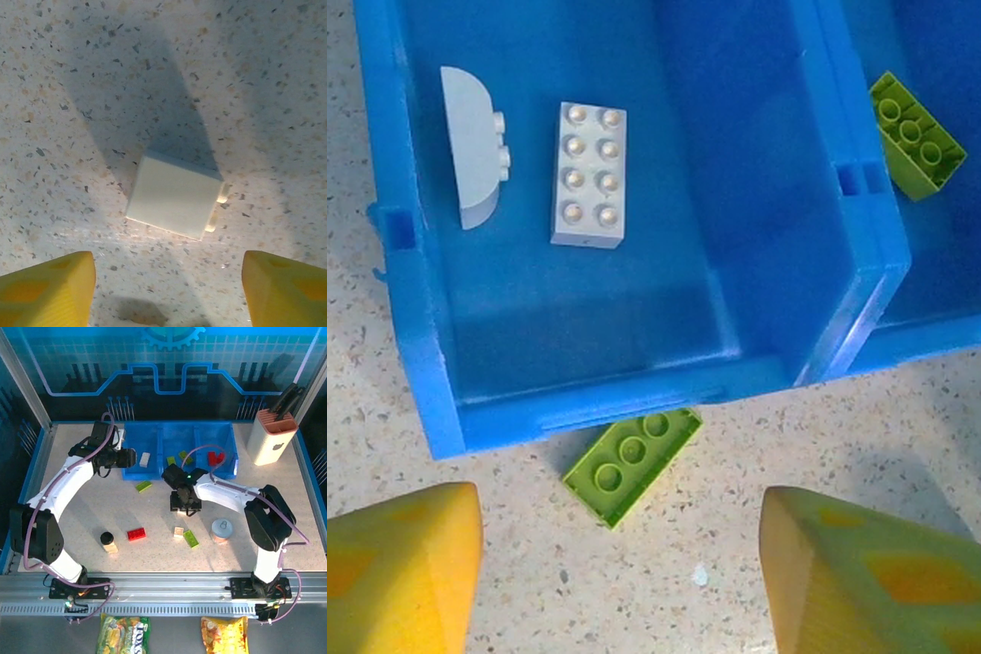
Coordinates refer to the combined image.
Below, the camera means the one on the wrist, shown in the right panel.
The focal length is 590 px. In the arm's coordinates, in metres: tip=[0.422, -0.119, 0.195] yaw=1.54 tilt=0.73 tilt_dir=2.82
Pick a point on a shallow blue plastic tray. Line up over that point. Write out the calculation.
Shallow blue plastic tray: at (414, 317)
Going straight down, the gripper lands at: (522, 463)
Offset right in the picture: about -0.040 m
Offset up in the picture: about 0.043 m
Picture right, in the arm's axes = (cos(yaw), sin(yaw)) = (cos(1.54), sin(1.54)) = (0.031, 1.000)
Picture up, in the arm's axes = (-sin(yaw), cos(yaw)) = (-1.000, 0.031)
Move = offset right * picture right + offset up * picture up = -0.040 * (0.031, 1.000) + 0.043 * (-1.000, 0.031) = (-0.044, -0.039) m
Target = tip + move = (0.422, -0.119) + (-0.044, -0.039) = (0.378, -0.158) m
Length of the move = sqrt((-0.044)^2 + (-0.039)^2) = 0.059 m
Lined up before the move (within 0.02 m)? 0.059 >= 0.02, so no
